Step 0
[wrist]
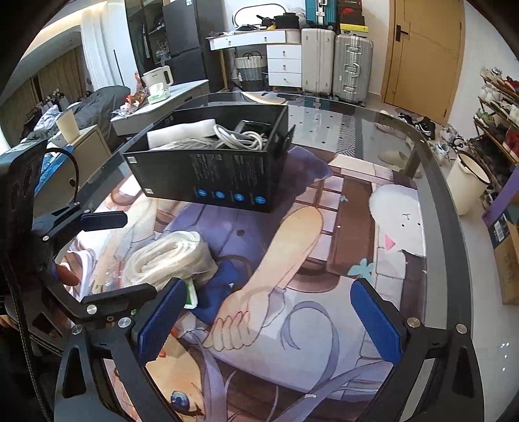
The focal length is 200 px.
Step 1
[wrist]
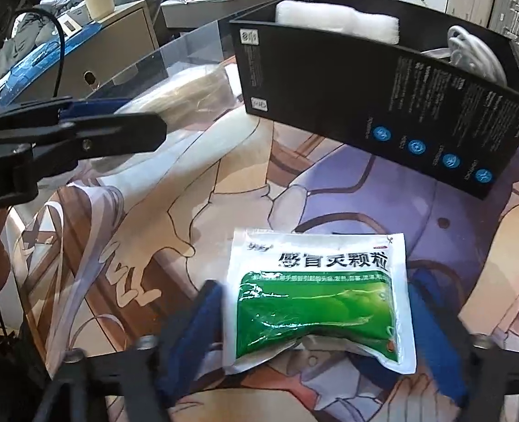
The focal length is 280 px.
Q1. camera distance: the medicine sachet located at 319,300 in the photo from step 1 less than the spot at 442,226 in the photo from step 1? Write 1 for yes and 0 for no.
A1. 1

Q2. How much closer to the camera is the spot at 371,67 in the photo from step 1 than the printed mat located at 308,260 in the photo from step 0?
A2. 5.4 centimeters

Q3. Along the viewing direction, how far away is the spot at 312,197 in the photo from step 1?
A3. 15.1 centimeters

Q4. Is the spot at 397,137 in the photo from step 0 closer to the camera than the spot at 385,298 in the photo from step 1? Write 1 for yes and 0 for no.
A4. 0

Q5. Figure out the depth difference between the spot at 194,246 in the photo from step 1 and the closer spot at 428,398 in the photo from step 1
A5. 6.3 centimeters

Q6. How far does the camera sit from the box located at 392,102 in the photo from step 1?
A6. 12.6 centimeters

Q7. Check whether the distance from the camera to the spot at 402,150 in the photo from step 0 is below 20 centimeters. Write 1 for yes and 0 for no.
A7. 0

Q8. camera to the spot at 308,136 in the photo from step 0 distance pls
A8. 32.3 centimeters

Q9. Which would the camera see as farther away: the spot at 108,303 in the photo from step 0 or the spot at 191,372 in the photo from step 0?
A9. The spot at 191,372 in the photo from step 0

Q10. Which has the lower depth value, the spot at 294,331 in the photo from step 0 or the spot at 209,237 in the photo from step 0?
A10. The spot at 294,331 in the photo from step 0

